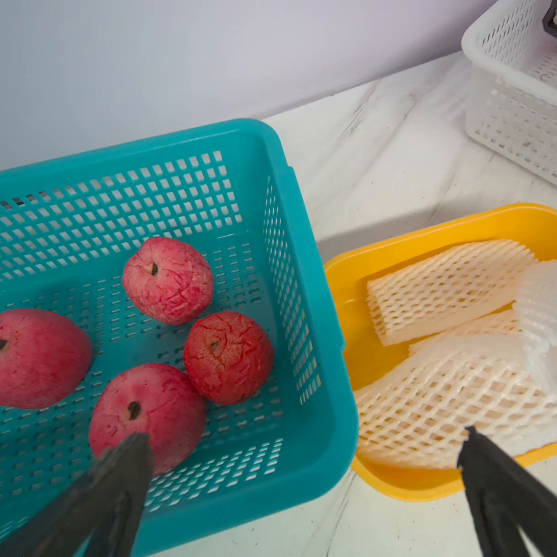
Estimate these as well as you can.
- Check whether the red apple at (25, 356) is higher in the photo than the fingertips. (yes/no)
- yes
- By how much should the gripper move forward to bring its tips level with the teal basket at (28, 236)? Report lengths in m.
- 0.208 metres
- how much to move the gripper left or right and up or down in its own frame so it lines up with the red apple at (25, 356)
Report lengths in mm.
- 206 millimetres left; 63 millimetres down
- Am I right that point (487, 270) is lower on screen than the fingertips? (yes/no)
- no
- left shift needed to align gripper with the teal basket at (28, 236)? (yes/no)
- yes
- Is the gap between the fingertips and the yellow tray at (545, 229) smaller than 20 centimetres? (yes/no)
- no
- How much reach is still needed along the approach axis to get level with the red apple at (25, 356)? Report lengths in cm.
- 11.4 centimetres
